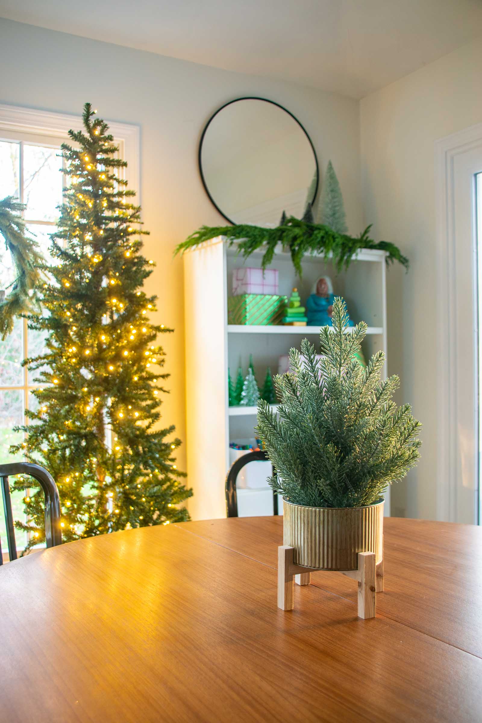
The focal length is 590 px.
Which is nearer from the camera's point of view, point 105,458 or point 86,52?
point 105,458

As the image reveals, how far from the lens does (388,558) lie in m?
1.10

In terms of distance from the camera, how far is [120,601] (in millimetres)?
905

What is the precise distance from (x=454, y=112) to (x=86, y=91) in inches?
69.1

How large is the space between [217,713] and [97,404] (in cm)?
165

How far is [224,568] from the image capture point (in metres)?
1.05

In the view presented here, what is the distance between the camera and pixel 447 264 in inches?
115

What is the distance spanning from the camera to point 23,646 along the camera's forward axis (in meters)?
0.76

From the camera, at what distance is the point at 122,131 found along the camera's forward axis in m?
2.75

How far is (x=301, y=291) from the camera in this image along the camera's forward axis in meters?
3.24

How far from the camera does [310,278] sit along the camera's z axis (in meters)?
3.28

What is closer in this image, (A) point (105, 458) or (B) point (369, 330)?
(A) point (105, 458)

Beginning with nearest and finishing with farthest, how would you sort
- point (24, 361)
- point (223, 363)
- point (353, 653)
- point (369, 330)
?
point (353, 653), point (24, 361), point (223, 363), point (369, 330)

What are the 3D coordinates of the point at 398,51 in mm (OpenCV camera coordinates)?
(774, -1521, 2885)

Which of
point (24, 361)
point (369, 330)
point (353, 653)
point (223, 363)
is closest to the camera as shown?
point (353, 653)

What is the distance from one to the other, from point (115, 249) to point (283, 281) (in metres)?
1.21

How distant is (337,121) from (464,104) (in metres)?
0.80

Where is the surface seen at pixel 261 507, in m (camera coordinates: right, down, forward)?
(0.09, 0.66, 2.65)

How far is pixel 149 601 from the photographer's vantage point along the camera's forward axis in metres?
0.90

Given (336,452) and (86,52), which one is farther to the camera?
(86,52)

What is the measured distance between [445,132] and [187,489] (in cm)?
215

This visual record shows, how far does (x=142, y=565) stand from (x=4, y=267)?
1.88 meters

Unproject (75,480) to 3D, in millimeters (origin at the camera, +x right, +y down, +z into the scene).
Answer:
(-591, 427, 2102)
